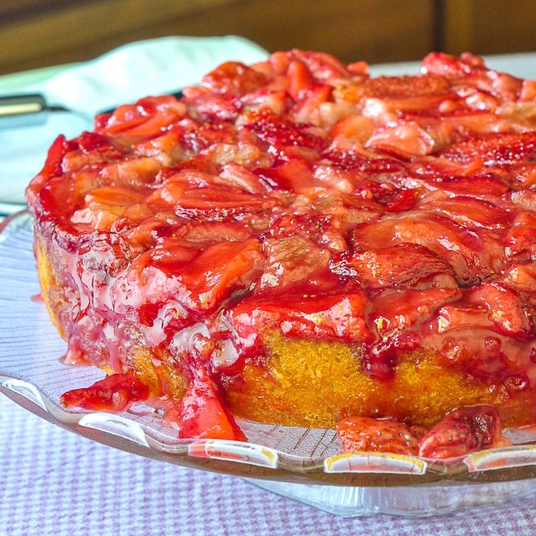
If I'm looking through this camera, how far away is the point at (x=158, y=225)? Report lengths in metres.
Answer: about 0.453 metres
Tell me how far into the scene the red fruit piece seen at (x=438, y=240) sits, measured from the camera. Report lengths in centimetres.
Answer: about 43.1 centimetres
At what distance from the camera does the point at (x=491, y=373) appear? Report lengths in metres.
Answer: about 0.414 metres
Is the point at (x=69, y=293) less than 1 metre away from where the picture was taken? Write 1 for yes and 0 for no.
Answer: 1
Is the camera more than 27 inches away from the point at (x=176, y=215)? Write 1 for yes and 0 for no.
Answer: 0
